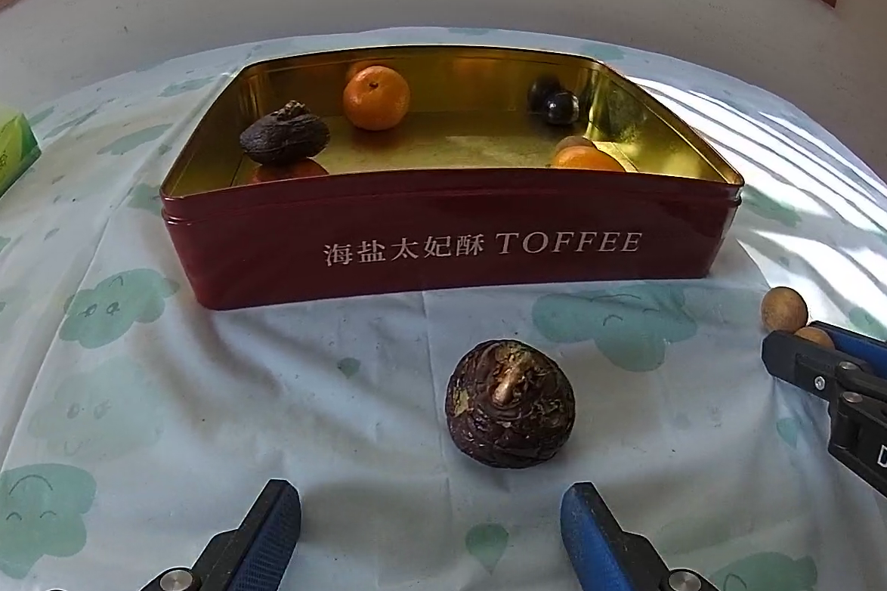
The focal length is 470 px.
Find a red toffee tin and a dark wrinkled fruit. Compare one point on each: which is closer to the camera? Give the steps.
Red toffee tin: at (448, 247), depth ≈ 16.1 cm
Dark wrinkled fruit: at (508, 403), depth ≈ 12.0 cm
Comparison: 12.0 < 16.1
Answer: dark wrinkled fruit
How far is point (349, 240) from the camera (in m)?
0.154
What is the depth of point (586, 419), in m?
0.141
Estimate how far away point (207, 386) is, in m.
0.146
